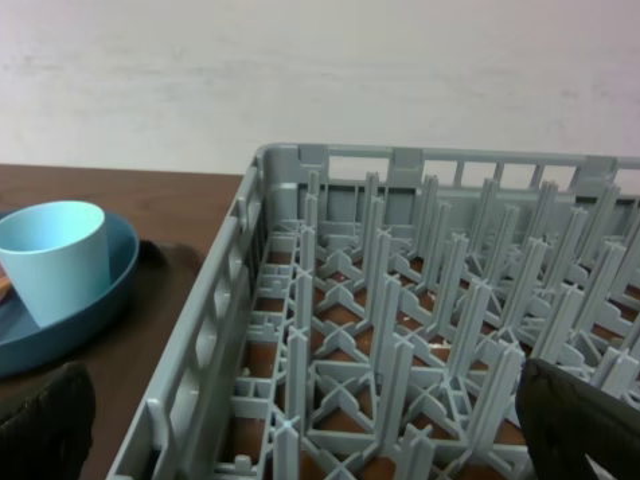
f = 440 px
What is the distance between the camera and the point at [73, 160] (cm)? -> 62cm
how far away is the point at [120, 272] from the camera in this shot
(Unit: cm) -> 36cm
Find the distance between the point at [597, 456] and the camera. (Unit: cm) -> 7cm
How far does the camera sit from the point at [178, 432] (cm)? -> 19cm
